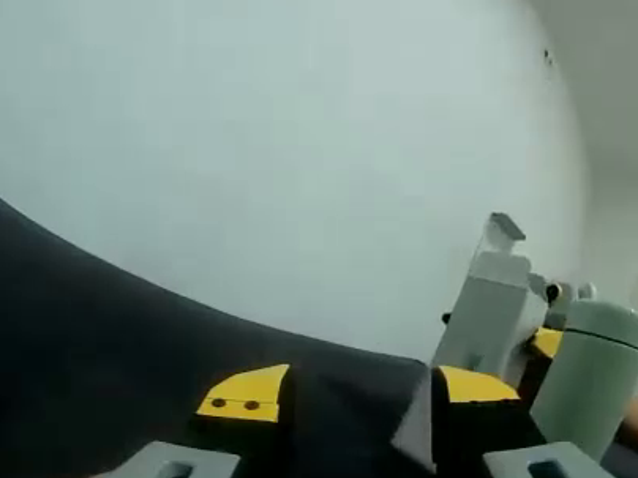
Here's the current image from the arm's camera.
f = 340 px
farther from camera: the spot at column 618, row 171 or the spot at column 207, row 431?
=> the spot at column 618, row 171
Do you think the spot at column 237, row 248 or the spot at column 401, row 51 is closer to the camera?
=> the spot at column 237, row 248
Work out how far the spot at column 365, row 319 is from the camera's viewpoint.
=> 29.1 inches
closer to camera: the spot at column 98, row 161 or the spot at column 468, row 71?
=> the spot at column 98, row 161
Calculate the distance from the spot at column 401, row 51 to the spot at column 365, row 319.
=> 24.8 inches
How far is the spot at column 207, row 431 located from the spot at column 237, row 248?
=> 19.0 inches
